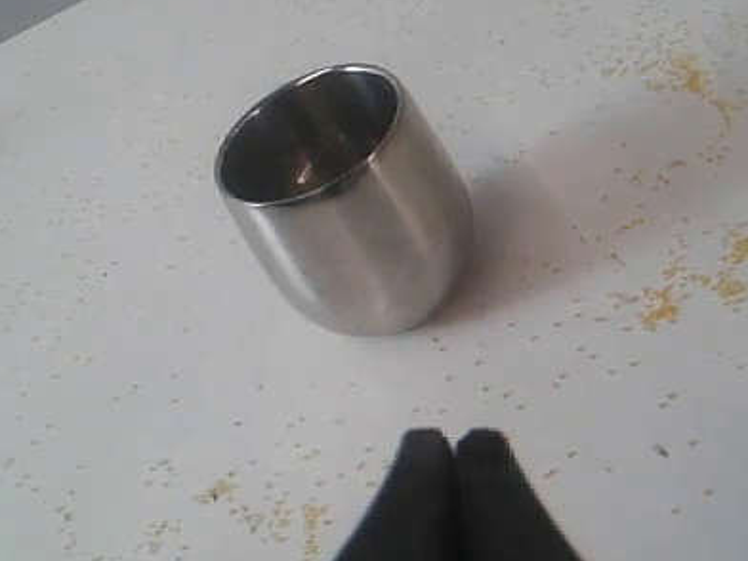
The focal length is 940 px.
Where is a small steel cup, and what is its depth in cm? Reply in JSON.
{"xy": [342, 189], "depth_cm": 27.8}
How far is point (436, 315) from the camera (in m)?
0.329
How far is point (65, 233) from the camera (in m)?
0.463
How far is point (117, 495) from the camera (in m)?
0.326
